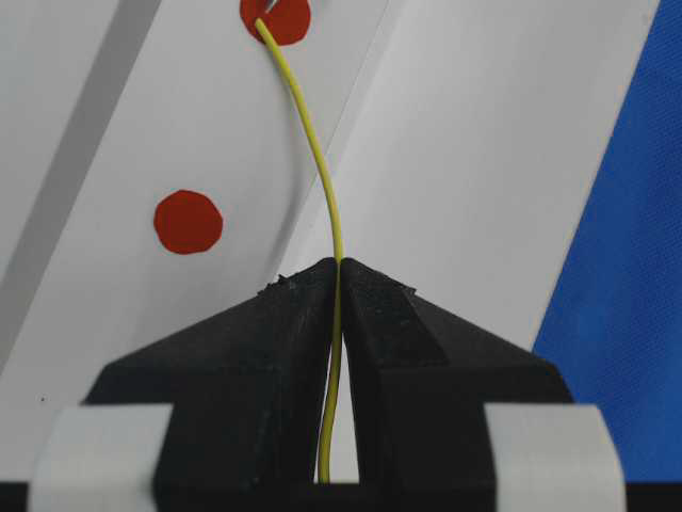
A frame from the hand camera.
Which sits closer to the camera, the spot at pixel [477, 354] or the spot at pixel [441, 180], in this frame?
A) the spot at pixel [441, 180]
B) the spot at pixel [477, 354]

B) the spot at pixel [477, 354]

Which sits closer to the camera, the spot at pixel [449, 358] or the spot at pixel [369, 176], in this frame?
A) the spot at pixel [449, 358]
B) the spot at pixel [369, 176]

A) the spot at pixel [449, 358]

Which sits closer to the camera, the spot at pixel [171, 479] or the spot at pixel [468, 206], in this frame?
A) the spot at pixel [468, 206]
B) the spot at pixel [171, 479]

B) the spot at pixel [171, 479]

